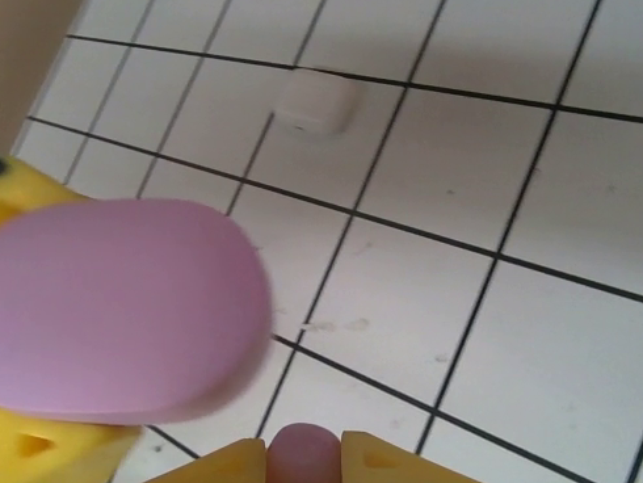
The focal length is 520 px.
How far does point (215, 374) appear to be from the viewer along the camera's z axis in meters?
0.087

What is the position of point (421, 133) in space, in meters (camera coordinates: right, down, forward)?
(0.068, -0.073, 0.362)

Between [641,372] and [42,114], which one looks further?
[42,114]

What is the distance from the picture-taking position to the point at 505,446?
28.2cm

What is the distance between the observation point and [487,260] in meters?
0.318

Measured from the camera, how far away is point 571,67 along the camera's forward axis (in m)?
0.336

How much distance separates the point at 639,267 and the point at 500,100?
0.134 m

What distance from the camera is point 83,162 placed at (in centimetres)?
49.3

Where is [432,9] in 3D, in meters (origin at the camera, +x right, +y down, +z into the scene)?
(0.079, -0.167, 0.389)

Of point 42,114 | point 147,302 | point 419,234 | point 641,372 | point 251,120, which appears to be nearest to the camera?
point 147,302

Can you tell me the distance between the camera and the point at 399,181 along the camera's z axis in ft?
1.172

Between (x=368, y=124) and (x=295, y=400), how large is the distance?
0.201 metres

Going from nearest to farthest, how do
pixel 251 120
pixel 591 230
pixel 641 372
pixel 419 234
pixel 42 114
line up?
1. pixel 641 372
2. pixel 591 230
3. pixel 419 234
4. pixel 251 120
5. pixel 42 114

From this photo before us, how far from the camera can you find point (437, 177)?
0.347 metres

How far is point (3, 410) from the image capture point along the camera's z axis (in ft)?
0.298

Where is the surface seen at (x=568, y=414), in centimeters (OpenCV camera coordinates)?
(13.1, 9.2, 27.6)

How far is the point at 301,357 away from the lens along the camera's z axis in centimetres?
34.5

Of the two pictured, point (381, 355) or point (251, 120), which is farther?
point (251, 120)

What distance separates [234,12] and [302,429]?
0.459 m

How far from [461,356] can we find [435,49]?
215 millimetres

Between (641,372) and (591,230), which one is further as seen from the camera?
(591,230)

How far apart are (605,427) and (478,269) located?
0.350 feet

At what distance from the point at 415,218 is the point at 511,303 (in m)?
0.081
